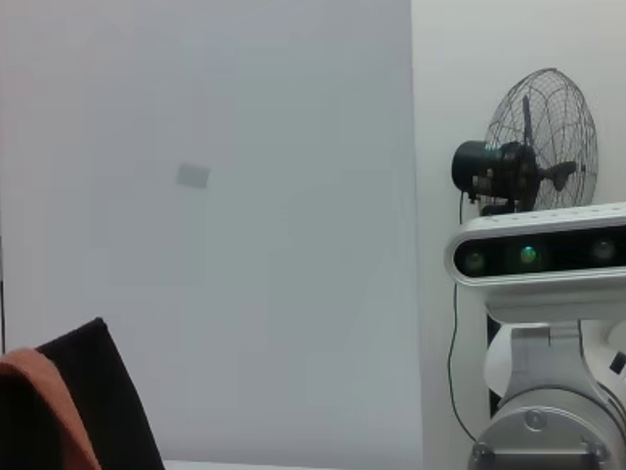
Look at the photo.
Looking at this photo, what's the depth of the fan seen at <536, 151>, in centimetres? A rough figure will do. -> 245 centimeters
So how far away from us is the point at <450, 25> in this picture, in centimetres? A rough figure will do. -> 247 centimeters
Estimate the camera's range to the point at <439, 105>. Report lengths in centimetres. A rough figure will do. -> 249 centimeters
is the point at <276, 233> closer than 100 centimeters to the camera
Answer yes or no. -> yes
Quick one: depth of the point at <113, 236>, in centimetres? A rough figure will do. -> 89 centimeters
Depth to the point at <223, 100>, please. Report lengths in centimetres. A rough figure will do. -> 86 centimeters
The point at <0, 275> is how far from the camera, in centimetres? A rough figure will do. -> 91 centimeters
